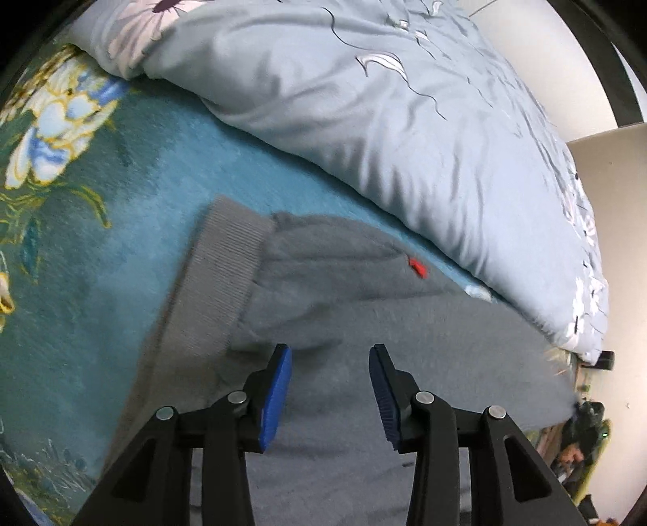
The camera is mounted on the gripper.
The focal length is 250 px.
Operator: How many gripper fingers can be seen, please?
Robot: Two
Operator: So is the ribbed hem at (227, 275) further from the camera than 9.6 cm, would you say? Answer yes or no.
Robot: Yes
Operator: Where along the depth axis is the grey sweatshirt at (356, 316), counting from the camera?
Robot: ~17.8 cm
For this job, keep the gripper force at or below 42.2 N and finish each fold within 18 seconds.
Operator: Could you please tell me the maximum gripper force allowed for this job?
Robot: 42.2 N
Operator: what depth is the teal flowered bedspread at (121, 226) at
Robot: ~12.6 cm
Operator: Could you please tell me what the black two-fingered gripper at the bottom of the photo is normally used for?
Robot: Grasping and holding objects
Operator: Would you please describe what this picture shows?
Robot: A grey garment with a ribbed edge and a small red tag lies on a teal flowered cover beside pale blue patterned bedding, with a black gripper in front of it.
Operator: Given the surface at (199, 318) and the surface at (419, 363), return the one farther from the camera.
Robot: The surface at (419, 363)
